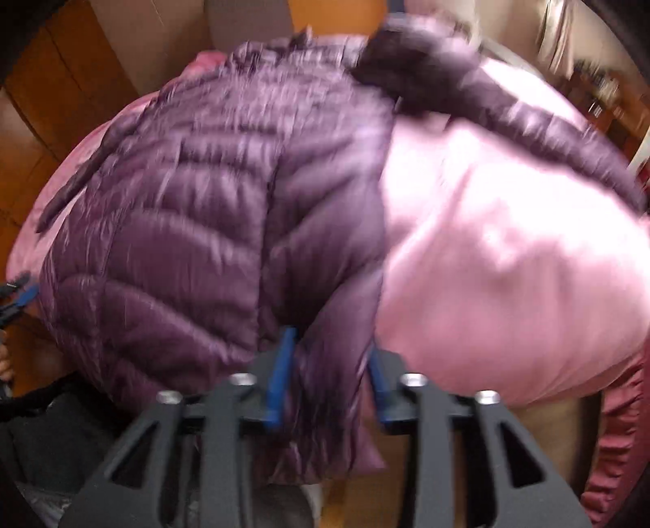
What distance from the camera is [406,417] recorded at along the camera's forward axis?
0.205 feet

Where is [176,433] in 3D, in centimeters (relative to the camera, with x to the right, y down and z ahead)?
(-4.3, 4.7, 5.1)

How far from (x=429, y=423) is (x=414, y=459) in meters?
0.013

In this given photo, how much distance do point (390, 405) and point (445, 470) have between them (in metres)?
0.029

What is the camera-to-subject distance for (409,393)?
2.75 inches

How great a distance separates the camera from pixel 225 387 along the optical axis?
68 millimetres

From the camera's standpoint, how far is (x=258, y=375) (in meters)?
0.078

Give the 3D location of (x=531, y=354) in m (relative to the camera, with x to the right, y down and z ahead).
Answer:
(0.149, 0.059, 0.127)

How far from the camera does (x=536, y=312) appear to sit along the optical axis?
134 mm

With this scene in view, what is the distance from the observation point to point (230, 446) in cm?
4.9

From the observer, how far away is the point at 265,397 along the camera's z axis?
0.234 ft

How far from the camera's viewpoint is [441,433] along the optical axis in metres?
0.052

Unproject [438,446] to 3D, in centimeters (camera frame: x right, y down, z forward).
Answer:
(2.9, 4.4, 4.8)

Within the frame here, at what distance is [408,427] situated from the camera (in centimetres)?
6.2
